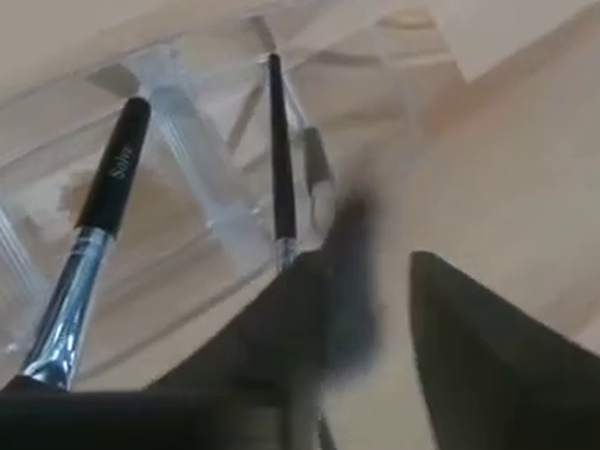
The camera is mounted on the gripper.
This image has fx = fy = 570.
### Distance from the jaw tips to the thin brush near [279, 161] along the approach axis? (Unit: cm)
13.1 cm.

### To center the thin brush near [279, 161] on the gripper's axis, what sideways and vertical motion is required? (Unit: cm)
Move 2.6 cm to the left and 2.1 cm down.

